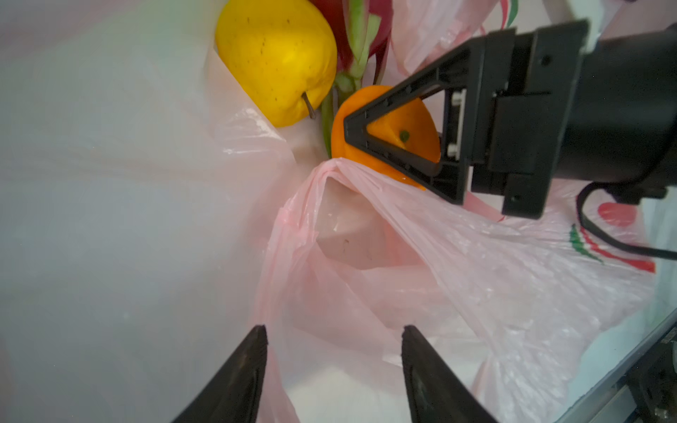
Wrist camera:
- Estimate how far the spot at (448, 384) lies from the spot at (137, 217) in the physical scene.
- 18.0 cm.
- the spot at (137, 217) further than 30 cm from cam
Return a boolean.
- False
- Of the spot at (270, 409) and the spot at (104, 38), which has the smaller depth?
- The spot at (270, 409).
- How much distance separates the camera from the spot at (585, 147)?
- 9.6 cm.
- Please determine how far apart the spot at (270, 409) and the spot at (217, 153) are.
- 15.7 cm.
